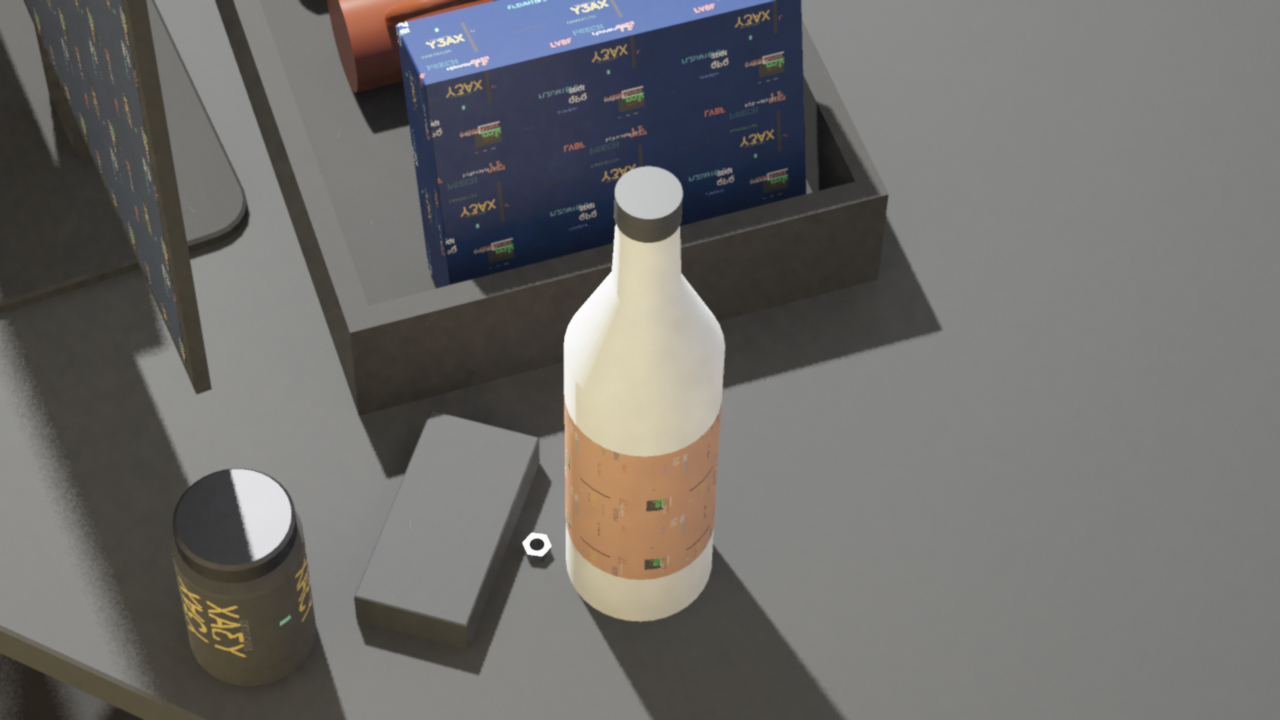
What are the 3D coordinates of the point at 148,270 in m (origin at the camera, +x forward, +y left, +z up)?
(1.505, 0.241, 0.044)

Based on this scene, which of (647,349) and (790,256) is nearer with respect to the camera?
(647,349)

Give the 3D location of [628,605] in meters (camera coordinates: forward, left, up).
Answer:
(1.565, 0.006, -0.125)

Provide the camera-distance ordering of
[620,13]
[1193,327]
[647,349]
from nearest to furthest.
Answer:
1. [647,349]
2. [620,13]
3. [1193,327]

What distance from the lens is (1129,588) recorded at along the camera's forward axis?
5.225 feet

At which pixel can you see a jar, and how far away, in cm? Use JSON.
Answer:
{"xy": [243, 577], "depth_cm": 146.7}

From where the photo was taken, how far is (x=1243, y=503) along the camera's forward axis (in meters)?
1.625

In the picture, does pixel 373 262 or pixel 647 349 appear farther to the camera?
pixel 373 262

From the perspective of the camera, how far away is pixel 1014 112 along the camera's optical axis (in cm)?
178.4

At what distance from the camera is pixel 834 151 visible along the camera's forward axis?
5.508ft

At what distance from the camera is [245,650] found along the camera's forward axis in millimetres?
1516

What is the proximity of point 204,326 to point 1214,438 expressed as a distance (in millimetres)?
553

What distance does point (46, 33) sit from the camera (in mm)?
1585

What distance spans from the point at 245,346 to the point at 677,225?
1.292 feet

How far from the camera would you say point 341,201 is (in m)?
1.734

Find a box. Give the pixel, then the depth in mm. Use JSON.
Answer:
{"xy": [594, 114], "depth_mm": 1599}

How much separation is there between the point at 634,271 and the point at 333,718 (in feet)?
1.023

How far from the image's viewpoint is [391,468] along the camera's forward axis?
163.0 centimetres
